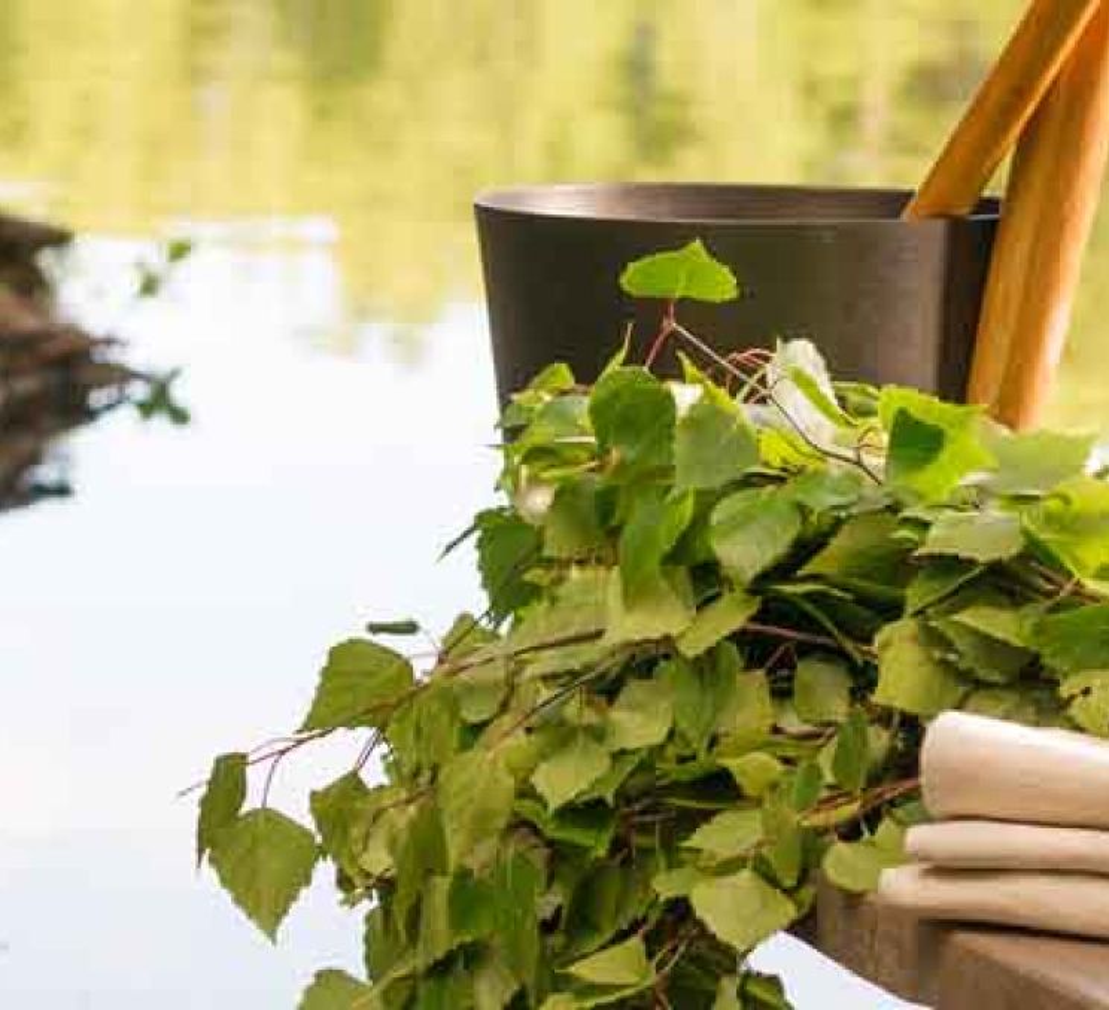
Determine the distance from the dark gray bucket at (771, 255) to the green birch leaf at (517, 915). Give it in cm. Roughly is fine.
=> 48
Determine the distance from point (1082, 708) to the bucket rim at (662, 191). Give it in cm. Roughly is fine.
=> 71
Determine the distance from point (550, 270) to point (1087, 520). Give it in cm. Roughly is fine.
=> 49
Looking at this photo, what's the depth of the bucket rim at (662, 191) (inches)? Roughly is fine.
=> 80
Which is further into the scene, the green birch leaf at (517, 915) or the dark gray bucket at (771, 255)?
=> dark gray bucket
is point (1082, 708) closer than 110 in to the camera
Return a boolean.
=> True
